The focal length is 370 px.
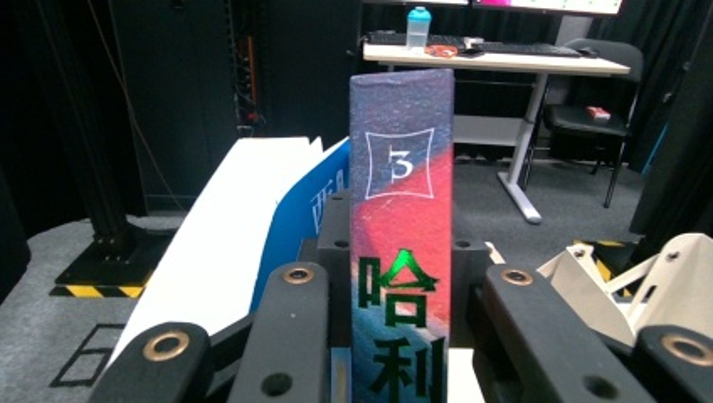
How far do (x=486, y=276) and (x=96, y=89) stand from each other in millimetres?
1378

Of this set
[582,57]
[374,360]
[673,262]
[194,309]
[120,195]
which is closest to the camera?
[374,360]

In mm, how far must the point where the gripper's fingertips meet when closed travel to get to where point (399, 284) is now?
43

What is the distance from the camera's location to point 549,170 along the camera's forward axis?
7.450ft

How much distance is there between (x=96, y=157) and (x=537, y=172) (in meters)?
2.233

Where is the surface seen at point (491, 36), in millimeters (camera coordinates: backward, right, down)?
(-1937, 727, -885)

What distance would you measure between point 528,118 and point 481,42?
1.535 ft

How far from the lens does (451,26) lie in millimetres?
1897

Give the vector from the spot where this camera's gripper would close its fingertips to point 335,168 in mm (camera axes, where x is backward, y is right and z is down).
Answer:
(-91, -21, -26)

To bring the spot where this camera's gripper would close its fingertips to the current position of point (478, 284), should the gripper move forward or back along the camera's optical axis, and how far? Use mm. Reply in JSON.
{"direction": "back", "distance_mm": 33}

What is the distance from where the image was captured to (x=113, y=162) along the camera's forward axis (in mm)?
1246

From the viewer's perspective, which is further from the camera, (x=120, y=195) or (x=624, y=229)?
(x=624, y=229)

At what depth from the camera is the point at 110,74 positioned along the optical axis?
1.108m

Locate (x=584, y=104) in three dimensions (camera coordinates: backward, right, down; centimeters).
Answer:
(-211.0, 133.2, -56.4)

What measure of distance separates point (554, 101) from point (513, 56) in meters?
0.858

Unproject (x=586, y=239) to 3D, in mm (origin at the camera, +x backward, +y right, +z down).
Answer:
(-1647, 1047, 171)

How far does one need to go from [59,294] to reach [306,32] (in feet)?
4.557

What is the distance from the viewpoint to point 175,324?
0.062 m

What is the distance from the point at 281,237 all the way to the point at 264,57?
6.110 ft

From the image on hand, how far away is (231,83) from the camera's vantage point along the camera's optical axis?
1.353 metres

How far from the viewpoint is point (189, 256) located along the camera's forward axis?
0.404 feet

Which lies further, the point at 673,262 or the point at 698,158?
the point at 698,158

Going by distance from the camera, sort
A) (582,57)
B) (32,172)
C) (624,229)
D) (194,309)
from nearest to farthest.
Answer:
(194,309)
(32,172)
(582,57)
(624,229)

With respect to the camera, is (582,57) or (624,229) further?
(624,229)

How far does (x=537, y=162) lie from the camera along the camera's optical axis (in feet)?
7.810

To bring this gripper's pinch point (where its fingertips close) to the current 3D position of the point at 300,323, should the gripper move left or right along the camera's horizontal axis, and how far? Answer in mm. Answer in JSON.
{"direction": "left", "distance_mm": 19}

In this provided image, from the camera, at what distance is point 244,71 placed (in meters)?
1.832
